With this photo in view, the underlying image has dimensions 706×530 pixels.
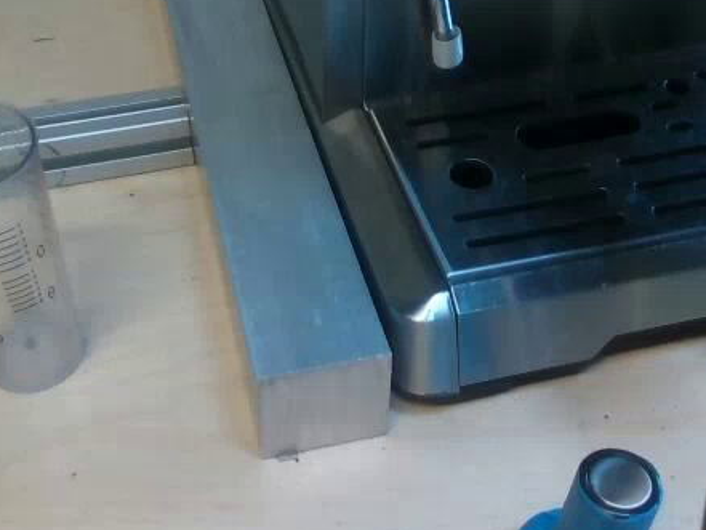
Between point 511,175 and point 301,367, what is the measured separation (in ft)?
0.415

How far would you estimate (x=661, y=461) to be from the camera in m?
0.372

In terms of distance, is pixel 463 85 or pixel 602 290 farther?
pixel 463 85

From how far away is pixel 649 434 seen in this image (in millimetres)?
380

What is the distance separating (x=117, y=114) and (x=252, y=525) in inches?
8.87

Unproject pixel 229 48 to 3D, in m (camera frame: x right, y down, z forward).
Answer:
(-0.061, -0.106, 0.479)

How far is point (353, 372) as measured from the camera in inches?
13.69

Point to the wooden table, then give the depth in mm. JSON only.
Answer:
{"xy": [136, 527], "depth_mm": 350}

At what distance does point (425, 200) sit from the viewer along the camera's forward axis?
39.0cm

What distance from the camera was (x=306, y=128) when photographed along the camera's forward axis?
0.434m

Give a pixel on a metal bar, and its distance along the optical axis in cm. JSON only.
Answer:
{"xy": [280, 255], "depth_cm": 37.9}

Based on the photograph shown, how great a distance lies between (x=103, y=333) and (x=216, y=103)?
0.119 meters

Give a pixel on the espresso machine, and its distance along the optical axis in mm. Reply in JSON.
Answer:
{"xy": [425, 319], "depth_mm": 355}

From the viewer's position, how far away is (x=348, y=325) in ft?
1.163

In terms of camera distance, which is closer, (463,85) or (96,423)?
(96,423)

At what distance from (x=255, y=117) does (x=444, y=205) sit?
0.343 ft

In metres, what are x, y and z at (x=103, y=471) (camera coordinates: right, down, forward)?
(-0.096, 0.079, 0.366)

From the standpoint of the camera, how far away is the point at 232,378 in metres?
0.399

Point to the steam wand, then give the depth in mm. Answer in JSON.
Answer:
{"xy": [449, 44], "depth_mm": 413}

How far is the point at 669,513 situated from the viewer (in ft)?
1.170
